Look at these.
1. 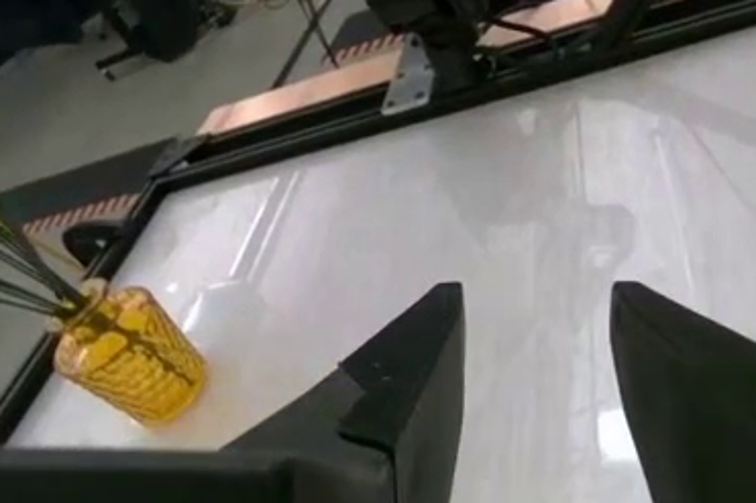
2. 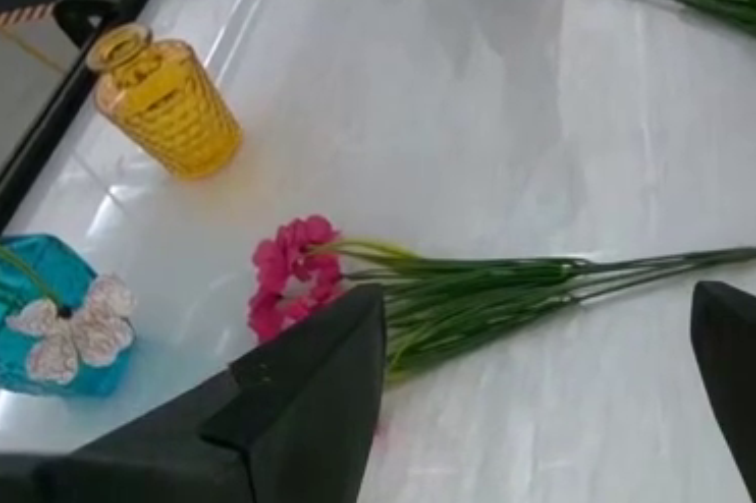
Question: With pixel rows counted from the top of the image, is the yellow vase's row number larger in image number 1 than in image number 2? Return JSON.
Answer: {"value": "yes"}

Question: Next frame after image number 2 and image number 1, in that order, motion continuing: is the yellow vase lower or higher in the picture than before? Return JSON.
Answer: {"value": "lower"}

